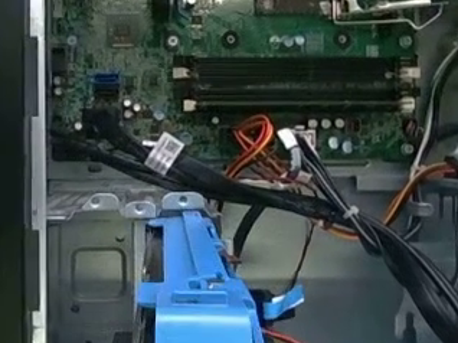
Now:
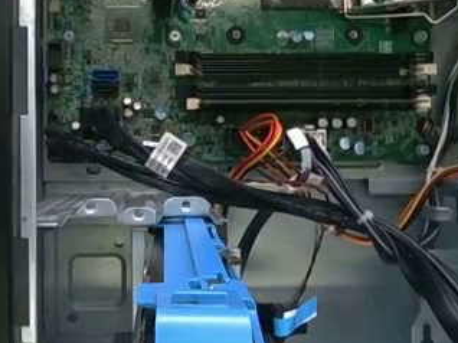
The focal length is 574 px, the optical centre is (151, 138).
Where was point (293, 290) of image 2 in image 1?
[285, 282]
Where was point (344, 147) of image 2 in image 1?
[333, 146]
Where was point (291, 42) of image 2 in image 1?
[283, 46]
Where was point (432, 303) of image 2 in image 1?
[413, 293]
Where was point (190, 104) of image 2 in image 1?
[187, 106]
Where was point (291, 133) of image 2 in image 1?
[282, 133]
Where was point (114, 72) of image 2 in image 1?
[115, 75]
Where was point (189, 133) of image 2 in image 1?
[186, 133]
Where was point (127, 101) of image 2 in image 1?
[127, 103]
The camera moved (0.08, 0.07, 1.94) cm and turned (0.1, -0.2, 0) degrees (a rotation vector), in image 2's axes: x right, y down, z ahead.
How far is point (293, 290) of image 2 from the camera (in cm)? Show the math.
Match in image 1: (285, 282)
Lens distortion: small
Corrected for the turn = (285, 282) rotated by (-0.1, 0.2, 0) degrees = (287, 283)
Shift in y = 283 - 290 = -7 px, too small to triangulate
Estimated depth ≈ 37.7 cm
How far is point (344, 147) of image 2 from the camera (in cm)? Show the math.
Match in image 1: (333, 146)
Lens distortion: small
Corrected for the turn = (333, 146) rotated by (-0.1, 0.2, 0) degrees = (335, 147)
Shift in x = 335 - 344 = -9 px, too small to triangulate
Estimated depth ≈ 35.5 cm
